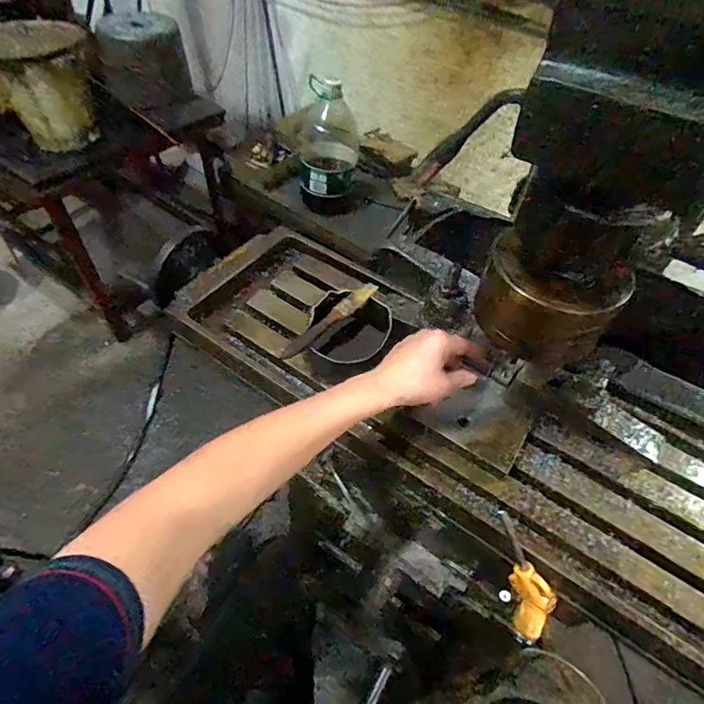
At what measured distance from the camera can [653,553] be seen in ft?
1.501

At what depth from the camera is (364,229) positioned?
154.5cm

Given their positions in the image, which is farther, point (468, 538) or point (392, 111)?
point (392, 111)

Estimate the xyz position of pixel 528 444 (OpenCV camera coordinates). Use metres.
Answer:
(0.200, 0.105, 0.519)

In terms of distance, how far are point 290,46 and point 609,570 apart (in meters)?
2.125

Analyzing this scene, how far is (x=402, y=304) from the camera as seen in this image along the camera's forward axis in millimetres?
595

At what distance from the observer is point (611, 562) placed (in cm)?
44.7

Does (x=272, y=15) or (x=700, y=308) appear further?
(x=272, y=15)

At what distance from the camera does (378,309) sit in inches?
23.27

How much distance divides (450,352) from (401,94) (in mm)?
1476

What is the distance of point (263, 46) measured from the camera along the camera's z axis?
193.5cm

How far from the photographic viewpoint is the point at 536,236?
395 mm

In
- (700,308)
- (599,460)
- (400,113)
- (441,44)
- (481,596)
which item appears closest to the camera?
(599,460)

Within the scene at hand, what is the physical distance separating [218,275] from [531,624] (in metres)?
0.586

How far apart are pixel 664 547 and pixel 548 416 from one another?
0.166m

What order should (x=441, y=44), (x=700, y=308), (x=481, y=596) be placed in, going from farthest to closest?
(x=441, y=44) > (x=700, y=308) > (x=481, y=596)

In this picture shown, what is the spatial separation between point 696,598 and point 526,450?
0.636ft

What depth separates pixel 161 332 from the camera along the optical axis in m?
0.610

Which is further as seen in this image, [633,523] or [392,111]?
[392,111]

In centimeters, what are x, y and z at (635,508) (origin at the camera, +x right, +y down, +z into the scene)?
(30.0, 16.5, 48.5)

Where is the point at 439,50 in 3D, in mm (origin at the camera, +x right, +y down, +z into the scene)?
(287, -982, 1495)

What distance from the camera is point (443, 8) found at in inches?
55.74

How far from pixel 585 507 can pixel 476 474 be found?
116 mm
